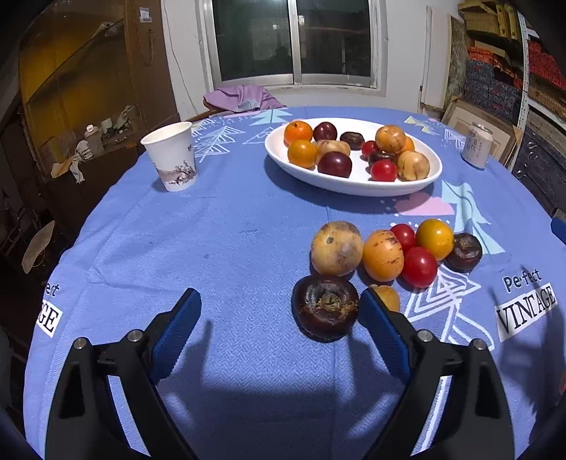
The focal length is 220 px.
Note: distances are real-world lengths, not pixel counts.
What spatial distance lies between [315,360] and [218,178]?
256 millimetres

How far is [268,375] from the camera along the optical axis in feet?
0.377

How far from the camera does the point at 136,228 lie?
0.220 m

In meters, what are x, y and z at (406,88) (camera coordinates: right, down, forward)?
(0.876, -0.993, 1.059)

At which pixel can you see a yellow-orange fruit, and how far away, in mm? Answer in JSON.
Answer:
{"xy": [434, 239], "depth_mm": 146}

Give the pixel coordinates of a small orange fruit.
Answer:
[387,297]

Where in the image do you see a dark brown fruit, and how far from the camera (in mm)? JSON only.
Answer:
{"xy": [463, 252], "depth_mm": 143}

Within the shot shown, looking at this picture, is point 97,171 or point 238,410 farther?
point 97,171

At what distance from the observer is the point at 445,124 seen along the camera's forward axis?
1059mm

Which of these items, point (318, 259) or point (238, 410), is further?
point (318, 259)

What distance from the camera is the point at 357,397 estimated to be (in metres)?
0.098

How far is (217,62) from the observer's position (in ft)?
3.545

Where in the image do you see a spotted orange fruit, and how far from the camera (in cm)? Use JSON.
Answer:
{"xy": [383, 255], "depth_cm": 13.9}

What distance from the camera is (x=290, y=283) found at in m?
0.165

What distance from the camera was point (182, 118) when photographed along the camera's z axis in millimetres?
1223

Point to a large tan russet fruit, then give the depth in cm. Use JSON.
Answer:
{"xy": [336, 247], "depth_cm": 14.8}

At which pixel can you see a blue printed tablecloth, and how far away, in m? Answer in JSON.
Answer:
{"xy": [230, 230], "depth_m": 0.213}

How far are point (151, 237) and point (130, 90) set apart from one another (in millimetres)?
1050

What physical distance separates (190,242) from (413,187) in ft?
0.765

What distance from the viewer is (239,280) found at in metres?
0.170

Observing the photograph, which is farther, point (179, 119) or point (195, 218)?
point (179, 119)

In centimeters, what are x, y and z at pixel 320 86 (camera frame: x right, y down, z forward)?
(25.9, -93.5, 114.3)

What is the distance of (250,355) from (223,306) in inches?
1.73
